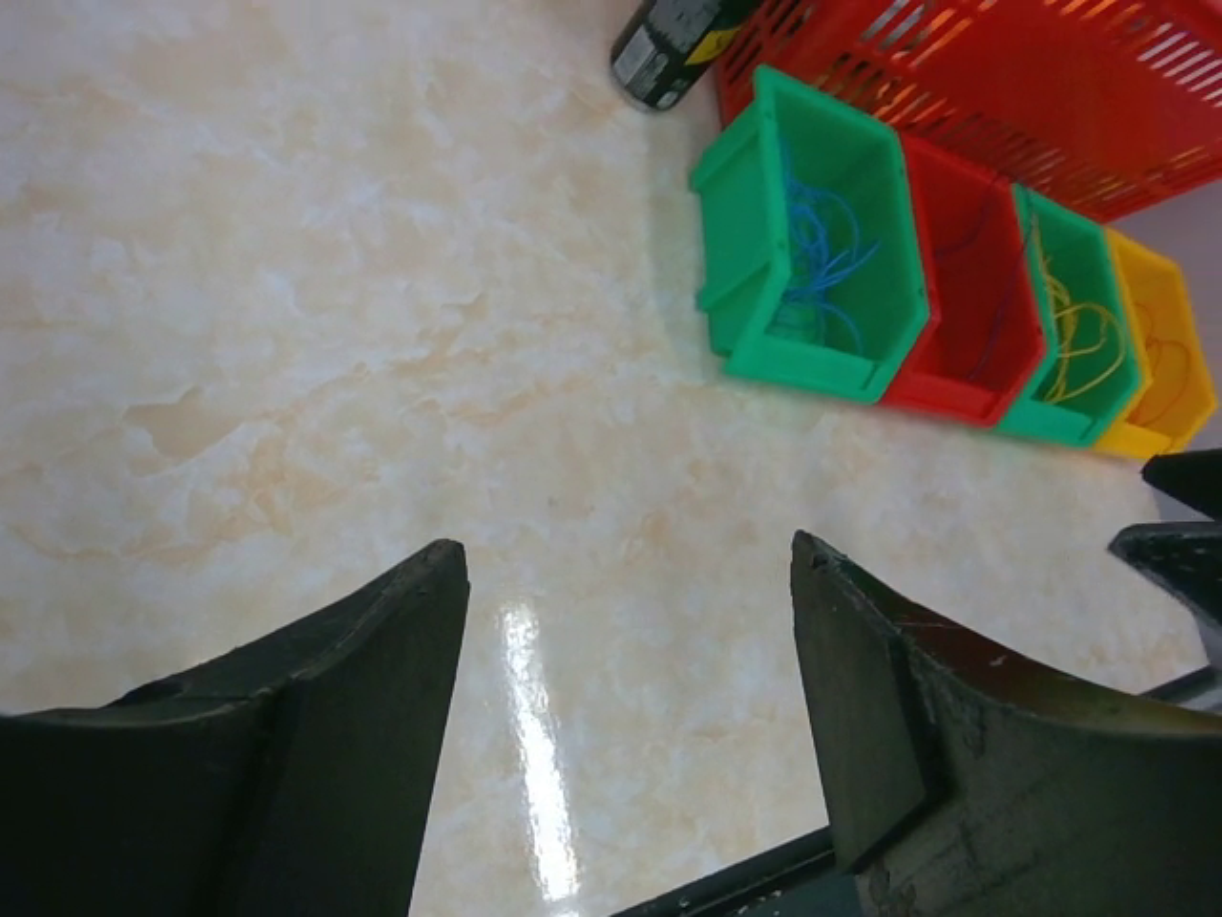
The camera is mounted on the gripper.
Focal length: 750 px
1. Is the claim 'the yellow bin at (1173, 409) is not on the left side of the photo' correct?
yes
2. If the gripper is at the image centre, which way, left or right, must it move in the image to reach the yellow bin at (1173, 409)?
right
